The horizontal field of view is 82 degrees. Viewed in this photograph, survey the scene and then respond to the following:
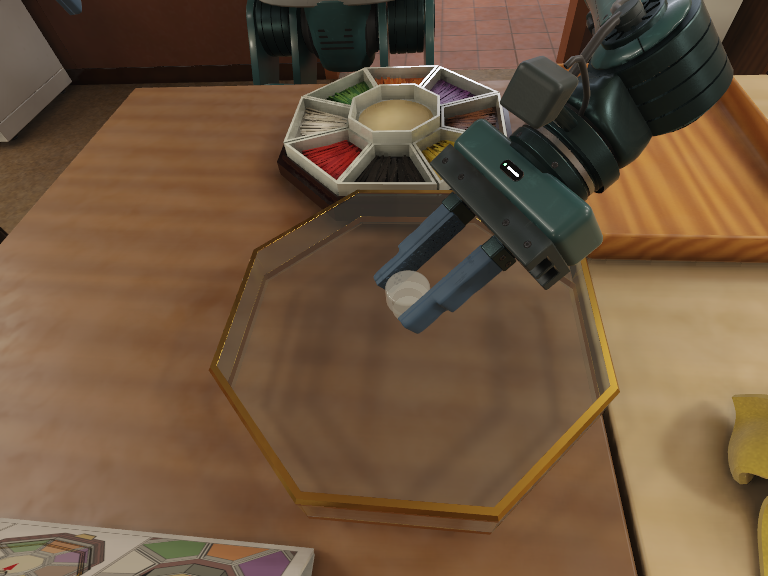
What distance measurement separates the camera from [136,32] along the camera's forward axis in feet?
7.431

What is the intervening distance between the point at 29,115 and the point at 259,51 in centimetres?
209.0

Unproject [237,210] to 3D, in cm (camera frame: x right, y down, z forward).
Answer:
(-17.1, -9.1, 51.6)

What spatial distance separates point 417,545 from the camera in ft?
0.960

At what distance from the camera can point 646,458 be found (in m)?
0.316

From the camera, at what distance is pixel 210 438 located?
1.141 ft

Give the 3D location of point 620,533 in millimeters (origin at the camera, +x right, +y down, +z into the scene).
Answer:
(155, 160, 289)

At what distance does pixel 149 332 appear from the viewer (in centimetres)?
41.6

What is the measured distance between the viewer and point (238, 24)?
218.8 centimetres

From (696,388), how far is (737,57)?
81.43 inches

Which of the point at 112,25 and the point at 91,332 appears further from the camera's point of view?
the point at 112,25

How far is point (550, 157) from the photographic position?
0.841 ft

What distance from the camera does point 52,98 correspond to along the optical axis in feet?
7.753

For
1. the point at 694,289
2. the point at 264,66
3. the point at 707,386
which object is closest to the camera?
the point at 707,386

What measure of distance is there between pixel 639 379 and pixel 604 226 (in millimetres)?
170

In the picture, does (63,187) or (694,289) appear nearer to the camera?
(694,289)

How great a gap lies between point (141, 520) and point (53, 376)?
0.554ft

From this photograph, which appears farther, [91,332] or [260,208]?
[260,208]

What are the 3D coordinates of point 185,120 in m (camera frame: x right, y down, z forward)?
(-0.292, -0.247, 0.651)

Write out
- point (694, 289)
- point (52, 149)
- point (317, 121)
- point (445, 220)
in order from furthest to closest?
point (52, 149) > point (317, 121) > point (694, 289) > point (445, 220)

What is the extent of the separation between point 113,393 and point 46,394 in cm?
6.0

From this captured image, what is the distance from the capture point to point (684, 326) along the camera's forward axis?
0.381 m

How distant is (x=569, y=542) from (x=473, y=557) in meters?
0.063
